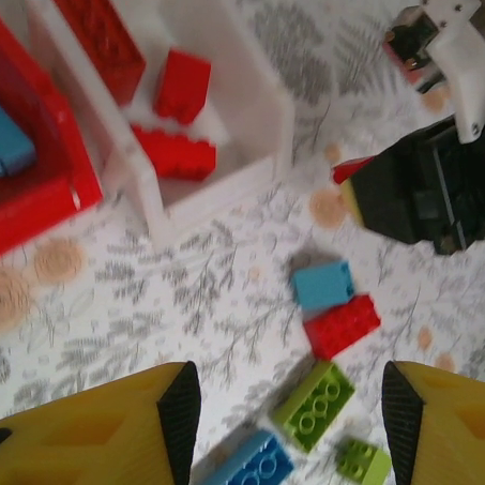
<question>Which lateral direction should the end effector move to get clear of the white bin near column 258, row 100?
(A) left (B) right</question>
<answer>(B) right</answer>
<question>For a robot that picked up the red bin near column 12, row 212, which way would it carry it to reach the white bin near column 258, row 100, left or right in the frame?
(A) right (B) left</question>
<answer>(A) right</answer>
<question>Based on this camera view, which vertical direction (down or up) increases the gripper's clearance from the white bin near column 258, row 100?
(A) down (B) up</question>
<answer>(A) down</answer>
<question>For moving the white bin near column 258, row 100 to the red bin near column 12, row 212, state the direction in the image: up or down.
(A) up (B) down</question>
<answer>(B) down</answer>
